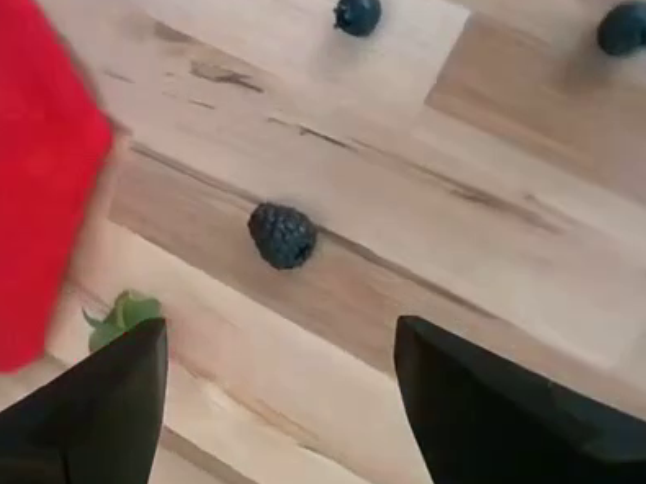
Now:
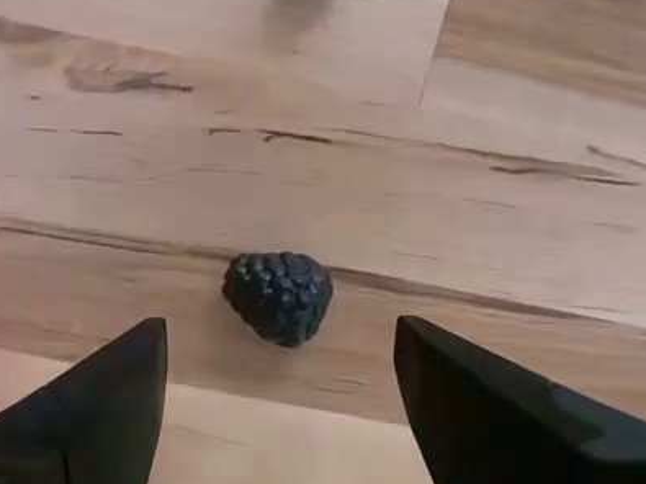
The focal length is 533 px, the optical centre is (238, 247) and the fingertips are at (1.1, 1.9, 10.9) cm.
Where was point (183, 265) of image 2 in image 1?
[231, 200]
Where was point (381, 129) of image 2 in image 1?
[379, 145]
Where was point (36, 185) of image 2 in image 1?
[159, 129]
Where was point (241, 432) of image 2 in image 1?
[242, 321]
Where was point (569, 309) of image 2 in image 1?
[497, 312]
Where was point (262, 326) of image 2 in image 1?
[264, 251]
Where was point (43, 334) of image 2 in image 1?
[141, 221]
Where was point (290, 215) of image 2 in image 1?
[307, 186]
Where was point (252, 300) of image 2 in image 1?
[260, 231]
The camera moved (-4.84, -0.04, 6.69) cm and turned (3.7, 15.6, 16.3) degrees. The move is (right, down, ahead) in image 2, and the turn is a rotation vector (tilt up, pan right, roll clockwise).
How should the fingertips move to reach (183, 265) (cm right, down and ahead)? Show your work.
Match in image 1: (231, 200)
Lens distortion: small
Corrected for the turn = (231, 200) rotated by (-3.7, -15.6, -16.3) degrees = (75, 258)
Shift in x = 75 - 183 = -108 px
Pixels from centre = 75 - 238 = -163 px
Depth = (focal length · move right - pixels from centre · move ahead) / shift = (533 · (-4.84) - (-163) · 6.69) / (-108) = (-2579.72 - (-1090.47)) / (-108) = -1489.25 / (-108) = 13.8 cm
Right of the camera = (x - centre x) · depth / focal length = (183 - 238) · 13.8 / 533 = -1.4 cm
Down from the camera = (y - centre y) · depth / focal length = (265 - 247) · 13.8 / 533 = 0.5 cm
Offset = (right, down, depth) - fingertips = (-1.4, 0.5, 13.8) - (1.1, 1.9, 10.9) = (-2.5, -1.4, 2.9) cm
Would closing now pinch that exact spot? no
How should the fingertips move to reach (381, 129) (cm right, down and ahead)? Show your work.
Match in image 1: (379, 145)
Lens distortion: small
Corrected for the turn = (379, 145) rotated by (-3.7, -15.6, -16.3) degrees = (204, 168)
Shift in x = 204 - 381 = -177 px
Pixels from centre = 204 - 238 = -34 px
Depth = (focal length · move right - pixels from centre · move ahead) / shift = (533 · (-4.84) - (-34) · 6.69) / (-177) = (-2579.72 - (-227.46)) / (-177) = -2352.26 / (-177) = 13.3 cm
Right of the camera = (x - centre x) · depth / focal length = (381 - 238) · 13.3 / 533 = 3.6 cm
Down from the camera = (y - centre y) · depth / focal length = (129 - 247) · 13.3 / 533 = -2.9 cm
Offset = (right, down, depth) - fingertips = (3.6, -2.9, 13.3) - (1.1, 1.9, 10.9) = (2.5, -4.8, 2.4) cm
Would closing now pinch that exact spot? no
